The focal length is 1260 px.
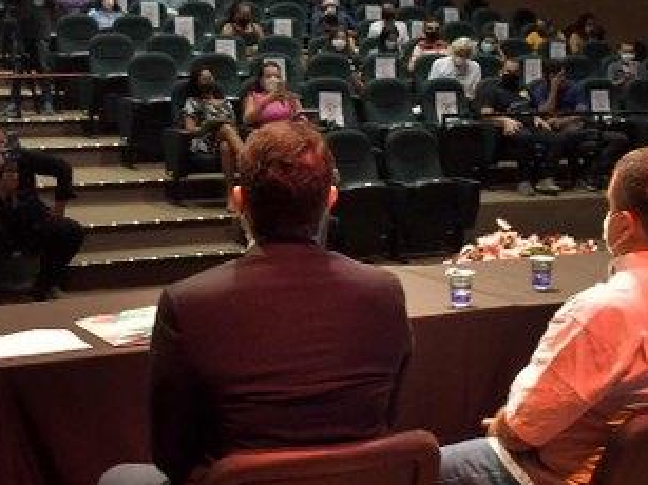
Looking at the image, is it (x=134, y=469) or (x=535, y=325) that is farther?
(x=535, y=325)

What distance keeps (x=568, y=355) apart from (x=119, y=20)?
9416 mm

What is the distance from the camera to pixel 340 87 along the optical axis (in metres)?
9.74

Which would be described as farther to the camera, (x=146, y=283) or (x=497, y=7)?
(x=497, y=7)

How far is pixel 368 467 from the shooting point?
227 cm

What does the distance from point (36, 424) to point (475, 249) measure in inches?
89.6

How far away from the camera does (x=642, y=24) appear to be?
14.5 meters

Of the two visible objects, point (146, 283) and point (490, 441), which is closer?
point (490, 441)

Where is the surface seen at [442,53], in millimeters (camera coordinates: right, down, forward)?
(1075, -1728, 11564)

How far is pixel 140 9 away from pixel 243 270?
11515 millimetres

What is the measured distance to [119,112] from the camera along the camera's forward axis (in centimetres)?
981

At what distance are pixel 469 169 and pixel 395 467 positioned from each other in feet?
24.7

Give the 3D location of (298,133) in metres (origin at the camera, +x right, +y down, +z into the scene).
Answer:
(-0.05, -0.20, 2.37)

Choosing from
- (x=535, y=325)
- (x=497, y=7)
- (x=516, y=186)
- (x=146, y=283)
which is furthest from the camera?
(x=497, y=7)

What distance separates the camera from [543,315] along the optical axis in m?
3.64

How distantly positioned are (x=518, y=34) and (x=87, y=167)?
6107mm

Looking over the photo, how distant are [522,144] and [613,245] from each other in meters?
7.46

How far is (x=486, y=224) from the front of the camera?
9391mm

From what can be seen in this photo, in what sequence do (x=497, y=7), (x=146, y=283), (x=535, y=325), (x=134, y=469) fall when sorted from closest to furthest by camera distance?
(x=134, y=469)
(x=535, y=325)
(x=146, y=283)
(x=497, y=7)

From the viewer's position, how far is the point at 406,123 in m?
9.98

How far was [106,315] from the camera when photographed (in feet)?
11.3

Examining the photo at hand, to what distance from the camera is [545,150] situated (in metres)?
10.3

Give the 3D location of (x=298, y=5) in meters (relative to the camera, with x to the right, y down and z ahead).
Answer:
(-0.28, -2.62, 13.84)
